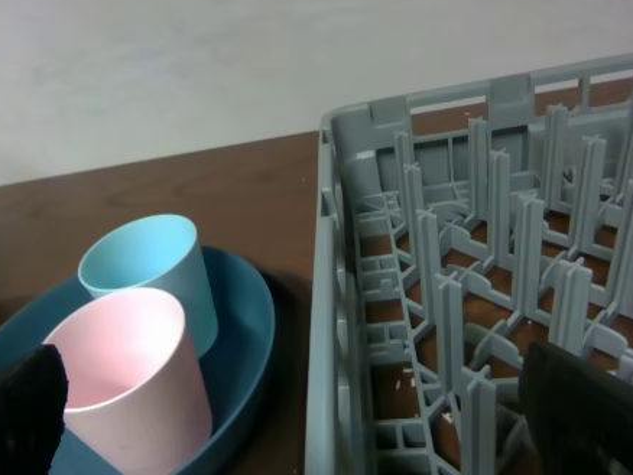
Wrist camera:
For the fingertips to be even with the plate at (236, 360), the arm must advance 0.17 m.
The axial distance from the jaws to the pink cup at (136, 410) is 0.07 m.
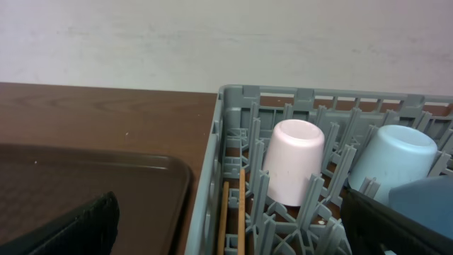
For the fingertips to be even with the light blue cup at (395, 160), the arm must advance 0.14 m.
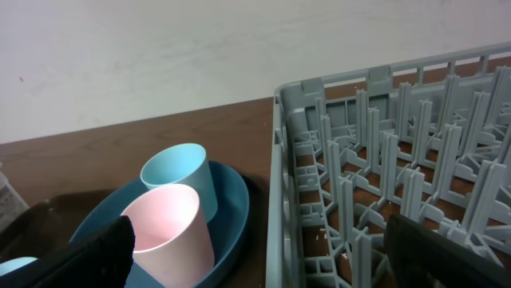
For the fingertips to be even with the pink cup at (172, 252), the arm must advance 0.07 m.
